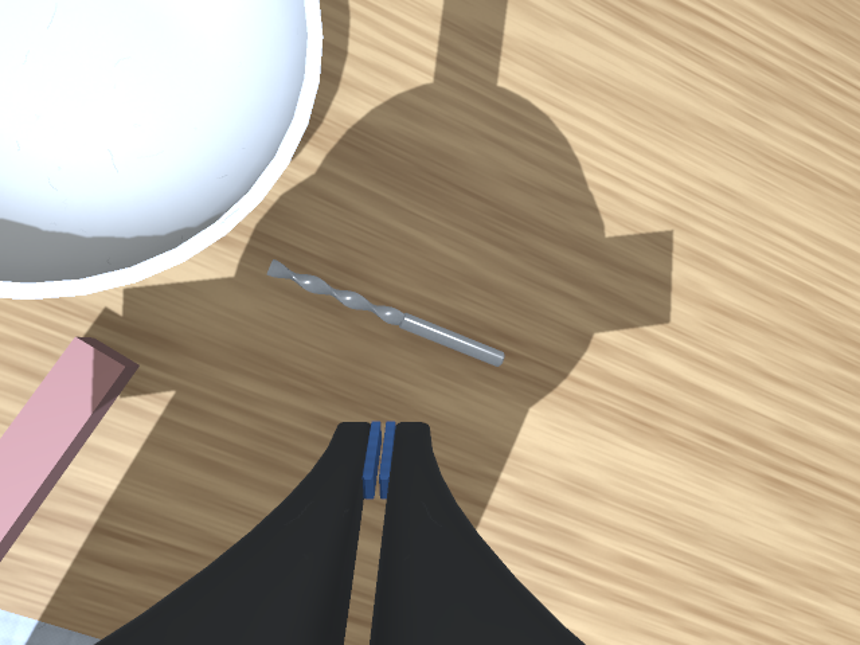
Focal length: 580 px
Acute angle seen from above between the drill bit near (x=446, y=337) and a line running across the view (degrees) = 21°
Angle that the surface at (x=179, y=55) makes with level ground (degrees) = 0°
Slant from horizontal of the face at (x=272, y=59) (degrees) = 46°
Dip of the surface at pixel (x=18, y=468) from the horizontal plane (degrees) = 0°
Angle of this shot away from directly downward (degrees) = 11°
